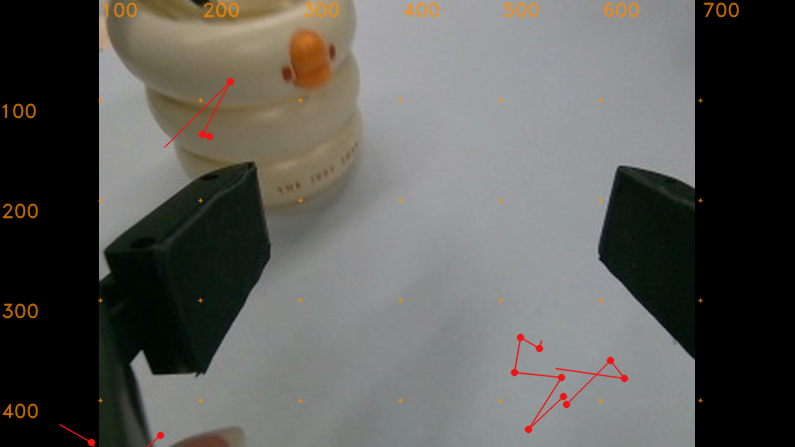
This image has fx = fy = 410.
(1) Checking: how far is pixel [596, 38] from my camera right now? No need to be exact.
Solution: 35cm
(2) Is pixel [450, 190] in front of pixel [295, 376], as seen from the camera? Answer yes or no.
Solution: no
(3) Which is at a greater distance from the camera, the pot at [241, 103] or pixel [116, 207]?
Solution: pixel [116, 207]
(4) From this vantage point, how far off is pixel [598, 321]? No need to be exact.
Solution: 19cm
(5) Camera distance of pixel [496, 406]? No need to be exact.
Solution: 16cm
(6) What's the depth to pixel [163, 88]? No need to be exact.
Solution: 16cm
